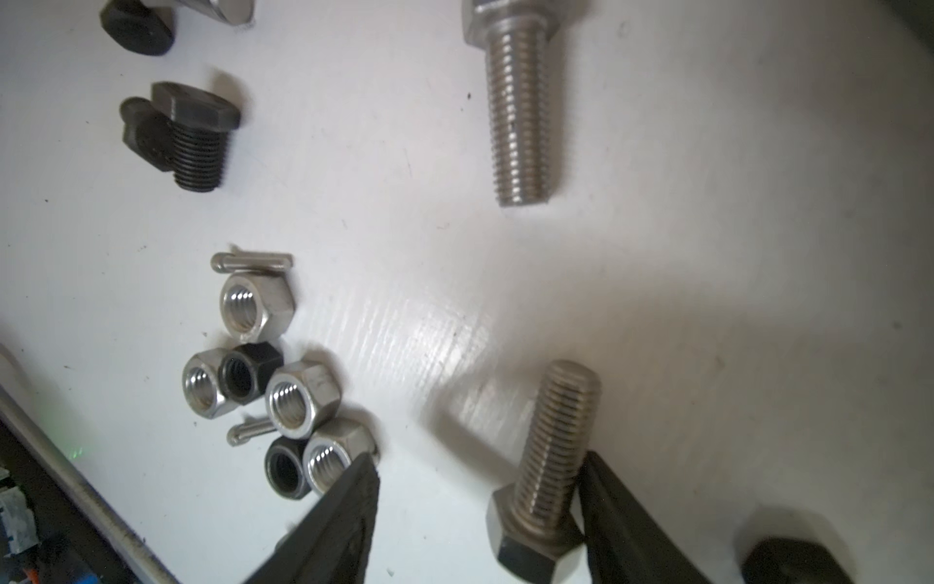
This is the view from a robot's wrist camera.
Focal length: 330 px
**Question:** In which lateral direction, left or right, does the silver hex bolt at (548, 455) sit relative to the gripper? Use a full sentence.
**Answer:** The silver hex bolt at (548, 455) lies to the gripper's right.

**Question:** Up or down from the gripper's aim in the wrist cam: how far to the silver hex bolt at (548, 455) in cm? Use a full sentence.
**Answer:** For the arm to point straight at the silver hex bolt at (548, 455), its up/down shift in the gripper's own frame is 0.8cm up.

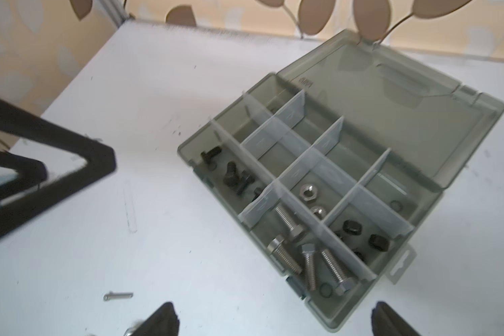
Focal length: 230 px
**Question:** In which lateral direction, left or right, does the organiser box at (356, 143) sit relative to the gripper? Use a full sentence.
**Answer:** The organiser box at (356, 143) lies to the gripper's right.

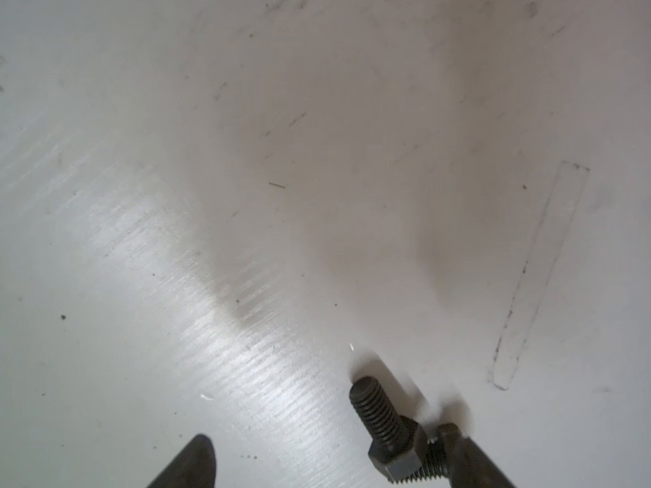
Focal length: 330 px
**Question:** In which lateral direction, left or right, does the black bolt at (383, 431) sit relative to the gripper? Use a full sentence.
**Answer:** The black bolt at (383, 431) lies to the gripper's right.

